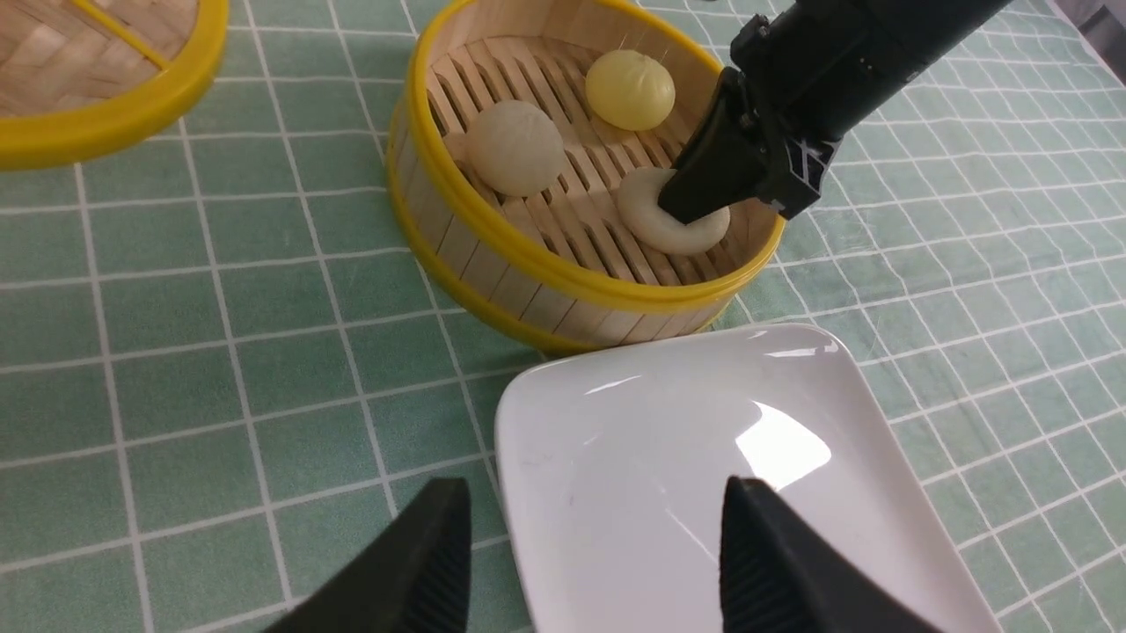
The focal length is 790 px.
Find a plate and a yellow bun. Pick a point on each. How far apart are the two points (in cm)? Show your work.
Plate: pixel (635, 423), depth ≈ 41.2 cm
Yellow bun: pixel (631, 89), depth ≈ 46.8 cm
Gap across the image ≈ 19.0 cm
Depth gap = 46.8 - 41.2 = 5.6 cm
Total distance = √(gap across the image² + depth gap²) = √(19.0² + 5.6²) = 19.8 cm
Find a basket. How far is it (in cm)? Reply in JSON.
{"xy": [537, 258], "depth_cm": 36.8}
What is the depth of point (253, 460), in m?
0.34
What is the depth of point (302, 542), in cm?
32.7
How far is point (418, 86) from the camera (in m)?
0.39
